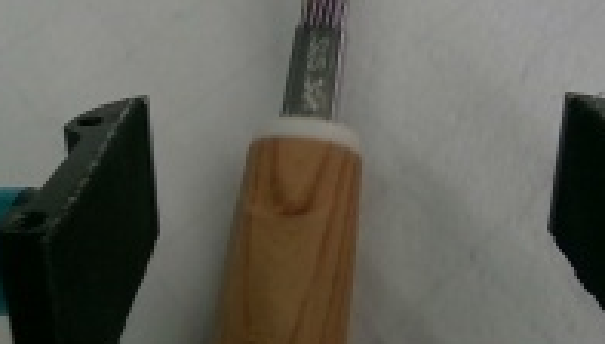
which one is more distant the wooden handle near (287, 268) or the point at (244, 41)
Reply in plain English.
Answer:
Between the wooden handle near (287, 268) and the point at (244, 41), the greater distance from the camera belongs to the point at (244, 41).
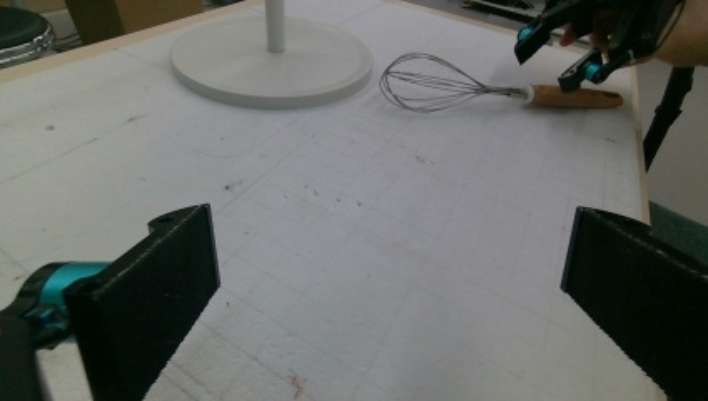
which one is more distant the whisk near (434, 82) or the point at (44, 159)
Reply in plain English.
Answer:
Between the whisk near (434, 82) and the point at (44, 159), the greater distance from the camera belongs to the whisk near (434, 82).
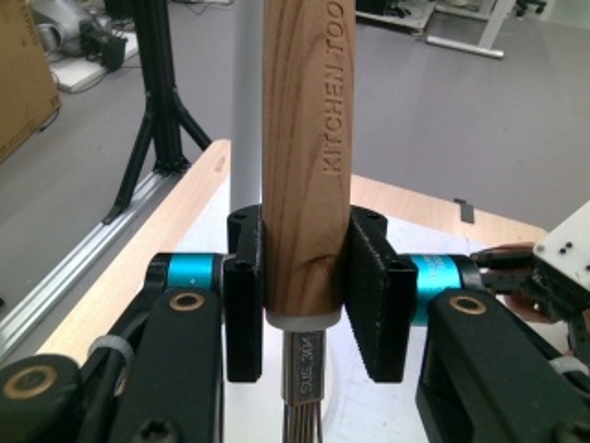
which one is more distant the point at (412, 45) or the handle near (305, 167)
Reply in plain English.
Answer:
Between the point at (412, 45) and the handle near (305, 167), the greater distance from the camera belongs to the point at (412, 45).
